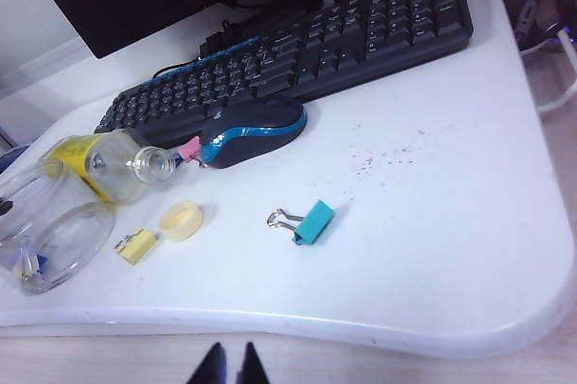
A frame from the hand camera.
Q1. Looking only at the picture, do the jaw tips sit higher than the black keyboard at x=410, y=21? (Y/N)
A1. N

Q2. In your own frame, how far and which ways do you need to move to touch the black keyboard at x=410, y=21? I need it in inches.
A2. 4.4 right, 0.2 up, 12.4 forward

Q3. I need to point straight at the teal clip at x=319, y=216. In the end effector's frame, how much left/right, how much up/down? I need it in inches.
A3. 1.2 right, 2.6 down

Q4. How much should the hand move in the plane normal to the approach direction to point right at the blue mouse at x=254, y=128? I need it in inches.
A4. 0.6 left, 2.5 down

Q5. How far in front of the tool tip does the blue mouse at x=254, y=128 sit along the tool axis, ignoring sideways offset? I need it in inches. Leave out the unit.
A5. 9.9

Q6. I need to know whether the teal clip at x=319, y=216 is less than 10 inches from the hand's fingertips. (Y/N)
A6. Y

